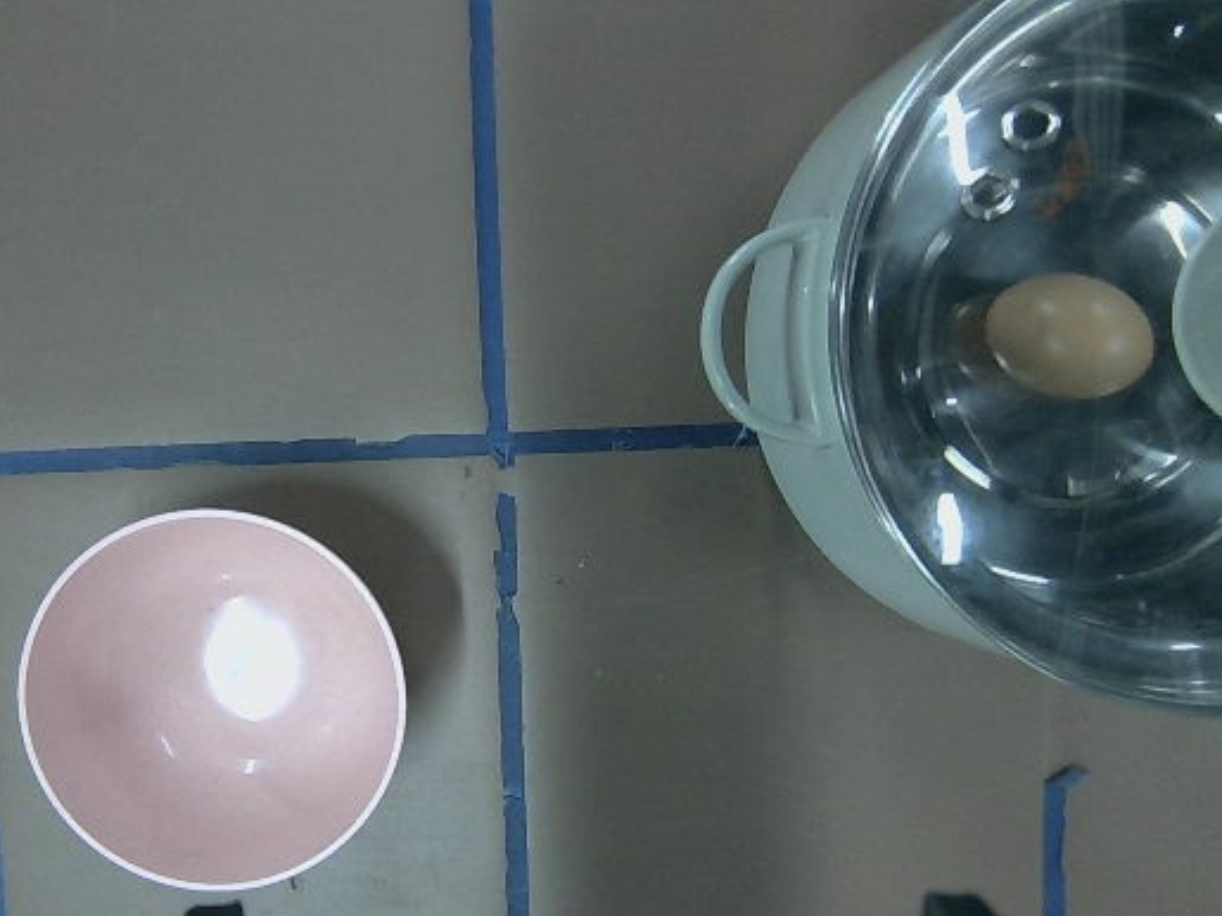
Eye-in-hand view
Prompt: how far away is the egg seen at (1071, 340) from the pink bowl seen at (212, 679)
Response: 36.1cm

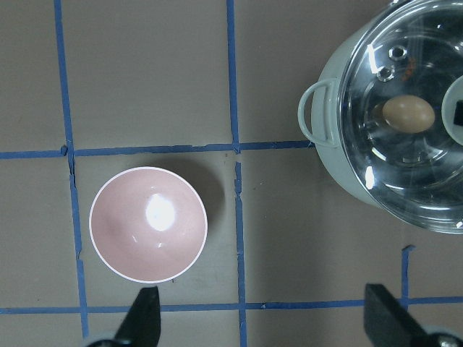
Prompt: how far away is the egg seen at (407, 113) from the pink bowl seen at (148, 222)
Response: 36.0cm

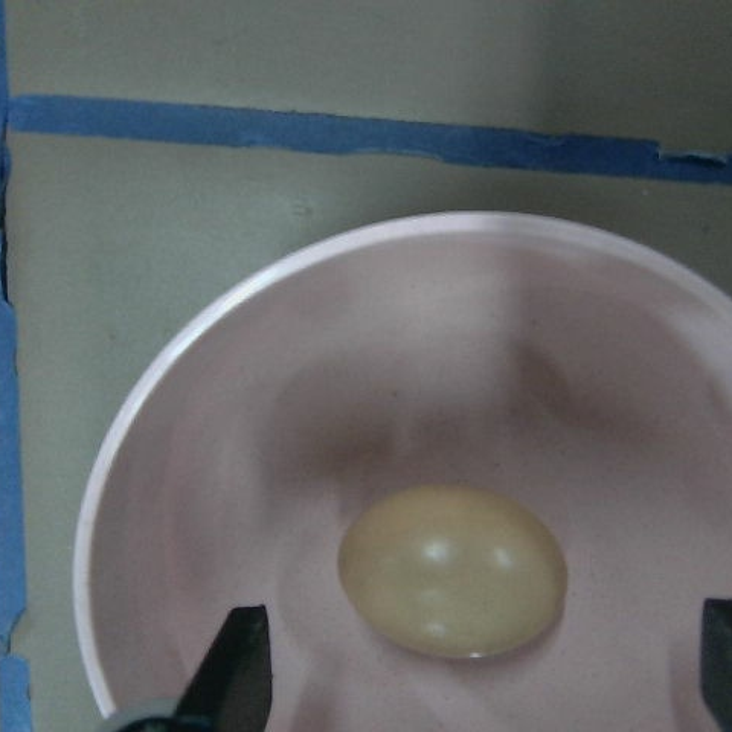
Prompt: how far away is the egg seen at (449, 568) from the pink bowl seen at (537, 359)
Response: 5.8cm

